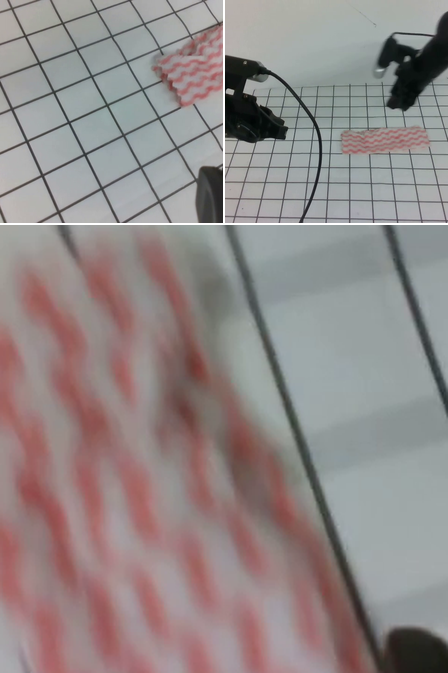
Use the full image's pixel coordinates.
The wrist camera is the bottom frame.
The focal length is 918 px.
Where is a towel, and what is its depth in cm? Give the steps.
Pixel: (152, 550)
Endpoints: (8, 614), (283, 473)
Apparent size = sqrt((283 - 8)^2 + (614 - 473)^2) = 309 px
True size ≈ 7.4 cm
Distance from the camera = focal length * true size / apparent size = 918 * 7.4 / 309 = 22.0 cm
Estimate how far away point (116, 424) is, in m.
0.221
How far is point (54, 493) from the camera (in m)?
0.219
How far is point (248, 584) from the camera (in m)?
0.224
